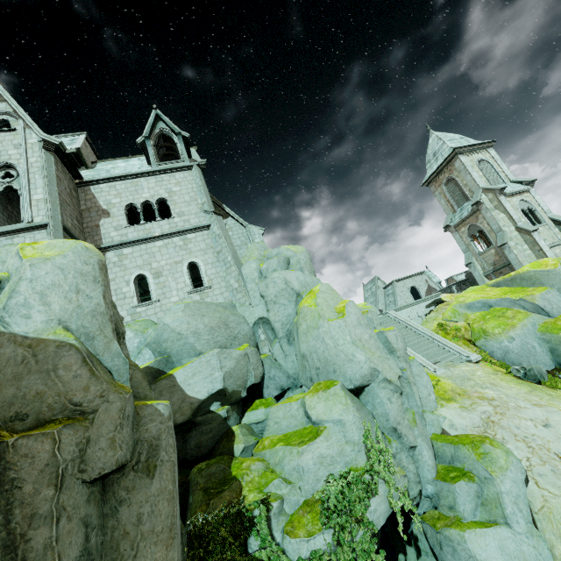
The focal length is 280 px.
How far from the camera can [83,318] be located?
5484 millimetres

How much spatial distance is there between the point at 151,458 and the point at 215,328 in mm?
8369

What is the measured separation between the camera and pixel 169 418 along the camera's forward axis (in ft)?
19.3

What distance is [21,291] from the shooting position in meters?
5.13

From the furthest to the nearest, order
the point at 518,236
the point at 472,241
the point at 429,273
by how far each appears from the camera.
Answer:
the point at 429,273
the point at 472,241
the point at 518,236

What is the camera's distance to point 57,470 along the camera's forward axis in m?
3.70

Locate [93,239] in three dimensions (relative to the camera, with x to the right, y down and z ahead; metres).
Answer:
(-11.54, -2.51, 17.30)

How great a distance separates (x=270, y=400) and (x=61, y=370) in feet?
32.8

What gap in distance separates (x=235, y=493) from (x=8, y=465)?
653 centimetres

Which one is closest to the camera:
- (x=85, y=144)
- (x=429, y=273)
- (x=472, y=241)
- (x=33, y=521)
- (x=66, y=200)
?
(x=33, y=521)

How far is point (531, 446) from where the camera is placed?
10.6m

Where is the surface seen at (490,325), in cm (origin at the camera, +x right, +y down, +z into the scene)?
(1389, 299, 1856)

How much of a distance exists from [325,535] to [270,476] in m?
2.15

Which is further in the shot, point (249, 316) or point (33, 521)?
point (249, 316)

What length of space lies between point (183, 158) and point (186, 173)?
1.80 m

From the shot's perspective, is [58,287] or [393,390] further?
[393,390]

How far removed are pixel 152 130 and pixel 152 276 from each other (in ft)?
41.5

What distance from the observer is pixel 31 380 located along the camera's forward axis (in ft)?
14.6

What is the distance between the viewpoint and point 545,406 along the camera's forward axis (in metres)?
12.2

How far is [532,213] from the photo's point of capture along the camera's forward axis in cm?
2872

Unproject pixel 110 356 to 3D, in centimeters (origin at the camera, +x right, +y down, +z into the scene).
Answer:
(-343, 152, 564)

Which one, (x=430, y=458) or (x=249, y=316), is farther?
(x=249, y=316)

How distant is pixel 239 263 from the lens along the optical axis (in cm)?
1775
